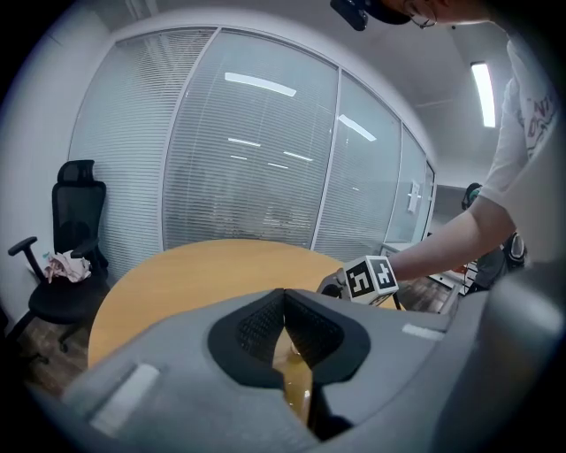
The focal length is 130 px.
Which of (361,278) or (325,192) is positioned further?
(325,192)

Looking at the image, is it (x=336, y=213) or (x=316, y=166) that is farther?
(x=336, y=213)

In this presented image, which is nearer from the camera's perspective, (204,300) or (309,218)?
(204,300)

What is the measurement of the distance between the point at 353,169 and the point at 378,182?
422 mm

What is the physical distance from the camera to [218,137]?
0.689 metres

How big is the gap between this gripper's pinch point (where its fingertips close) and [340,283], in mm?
186

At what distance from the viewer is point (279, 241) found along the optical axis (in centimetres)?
98.0

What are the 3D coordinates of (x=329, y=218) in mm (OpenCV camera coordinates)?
(382, -37, 1072)

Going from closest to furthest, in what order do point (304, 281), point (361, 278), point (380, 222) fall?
point (361, 278), point (304, 281), point (380, 222)

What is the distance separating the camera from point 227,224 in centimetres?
83.3

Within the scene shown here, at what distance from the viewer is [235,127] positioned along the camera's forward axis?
0.704 meters

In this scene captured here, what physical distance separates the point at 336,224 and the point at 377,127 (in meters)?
1.134

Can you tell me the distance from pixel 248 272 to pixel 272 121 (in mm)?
909

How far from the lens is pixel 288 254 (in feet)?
2.407

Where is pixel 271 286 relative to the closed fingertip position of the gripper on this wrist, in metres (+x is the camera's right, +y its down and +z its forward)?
(-0.049, 0.159, 0.316)

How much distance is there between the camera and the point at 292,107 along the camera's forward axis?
77.0 centimetres

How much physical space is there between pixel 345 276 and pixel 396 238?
80.60 inches

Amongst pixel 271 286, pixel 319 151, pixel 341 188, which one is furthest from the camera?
pixel 341 188

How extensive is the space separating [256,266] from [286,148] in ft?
2.516

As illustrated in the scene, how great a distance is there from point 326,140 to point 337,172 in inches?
10.68

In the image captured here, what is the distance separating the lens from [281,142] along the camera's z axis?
0.815m

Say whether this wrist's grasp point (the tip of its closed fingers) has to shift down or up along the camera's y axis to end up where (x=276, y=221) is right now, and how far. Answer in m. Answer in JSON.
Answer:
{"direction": "up", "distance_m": 0.067}

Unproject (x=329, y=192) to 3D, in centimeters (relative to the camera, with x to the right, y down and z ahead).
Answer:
(36.5, -24.6, 101.2)

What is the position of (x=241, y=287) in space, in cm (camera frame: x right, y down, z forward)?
(-13.2, 20.3, 39.3)

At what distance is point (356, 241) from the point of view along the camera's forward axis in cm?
126.8

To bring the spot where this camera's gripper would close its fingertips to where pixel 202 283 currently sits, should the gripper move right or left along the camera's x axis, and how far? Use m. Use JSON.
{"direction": "left", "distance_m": 0.263}

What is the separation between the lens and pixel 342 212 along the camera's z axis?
3.631 ft
